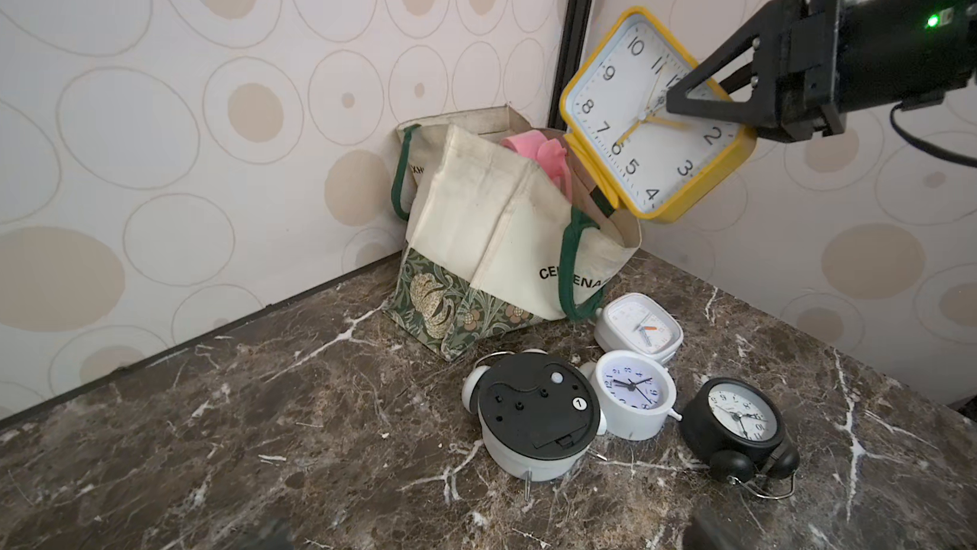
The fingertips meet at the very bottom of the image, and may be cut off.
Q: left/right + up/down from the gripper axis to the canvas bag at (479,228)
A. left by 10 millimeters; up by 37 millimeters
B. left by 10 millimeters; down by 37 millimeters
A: B
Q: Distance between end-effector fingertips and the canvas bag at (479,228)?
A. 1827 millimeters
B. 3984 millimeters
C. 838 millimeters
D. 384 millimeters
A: D
